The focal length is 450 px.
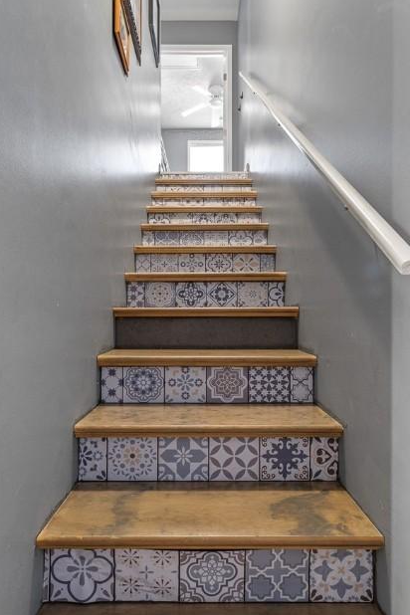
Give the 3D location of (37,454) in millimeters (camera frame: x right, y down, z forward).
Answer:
(-372, 326, 989)

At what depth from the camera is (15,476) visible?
2.88ft

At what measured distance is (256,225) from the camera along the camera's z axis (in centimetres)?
258

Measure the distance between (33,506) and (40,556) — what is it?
0.13m

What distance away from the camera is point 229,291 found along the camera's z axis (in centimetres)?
204

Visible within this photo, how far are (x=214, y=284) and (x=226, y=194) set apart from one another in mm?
1418

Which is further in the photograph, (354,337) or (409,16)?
(354,337)

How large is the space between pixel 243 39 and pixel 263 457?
453cm

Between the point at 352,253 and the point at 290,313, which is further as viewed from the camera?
the point at 290,313

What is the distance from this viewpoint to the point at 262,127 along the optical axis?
309 centimetres

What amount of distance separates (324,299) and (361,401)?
18.1 inches

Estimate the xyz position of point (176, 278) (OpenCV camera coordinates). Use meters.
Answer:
(-0.13, -0.13, 2.02)

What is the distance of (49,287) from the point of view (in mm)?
1086

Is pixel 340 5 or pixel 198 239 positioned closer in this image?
pixel 340 5

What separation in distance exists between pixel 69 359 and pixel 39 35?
0.79 meters

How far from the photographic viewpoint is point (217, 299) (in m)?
2.04

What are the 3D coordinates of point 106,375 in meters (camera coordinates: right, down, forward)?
(-0.34, 0.24, 1.55)

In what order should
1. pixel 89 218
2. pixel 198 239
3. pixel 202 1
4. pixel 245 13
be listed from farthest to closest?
1. pixel 202 1
2. pixel 245 13
3. pixel 198 239
4. pixel 89 218

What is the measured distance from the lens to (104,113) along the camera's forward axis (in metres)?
1.70

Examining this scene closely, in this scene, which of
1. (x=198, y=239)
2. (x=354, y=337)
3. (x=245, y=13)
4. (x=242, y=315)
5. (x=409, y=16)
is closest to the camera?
(x=409, y=16)

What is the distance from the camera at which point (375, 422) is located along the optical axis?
1058 mm

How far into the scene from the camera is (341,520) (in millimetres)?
1059

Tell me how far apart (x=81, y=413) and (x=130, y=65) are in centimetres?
187
